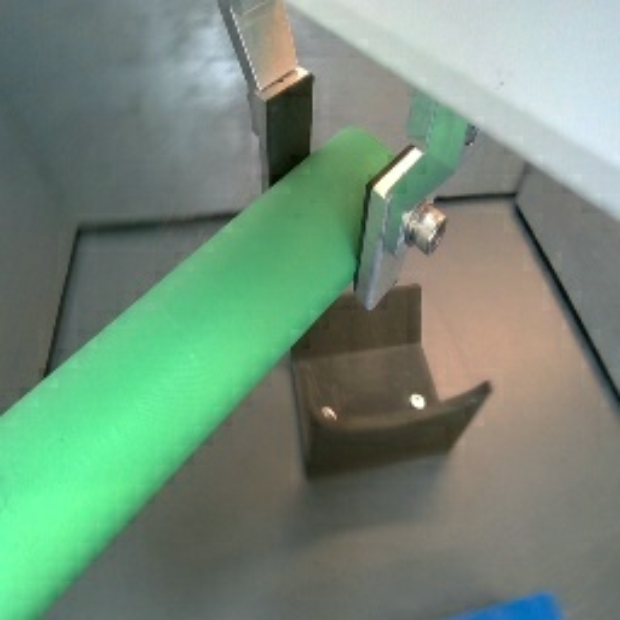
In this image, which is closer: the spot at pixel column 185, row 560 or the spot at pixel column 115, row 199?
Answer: spot at pixel column 185, row 560
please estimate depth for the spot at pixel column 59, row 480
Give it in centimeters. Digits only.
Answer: 9.8
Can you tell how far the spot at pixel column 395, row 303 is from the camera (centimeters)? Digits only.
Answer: 33.9
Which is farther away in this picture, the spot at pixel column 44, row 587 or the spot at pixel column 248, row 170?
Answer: spot at pixel column 248, row 170
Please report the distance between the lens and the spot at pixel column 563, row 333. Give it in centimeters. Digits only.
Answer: 37.3
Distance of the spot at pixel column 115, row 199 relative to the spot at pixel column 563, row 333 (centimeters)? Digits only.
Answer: 46.6
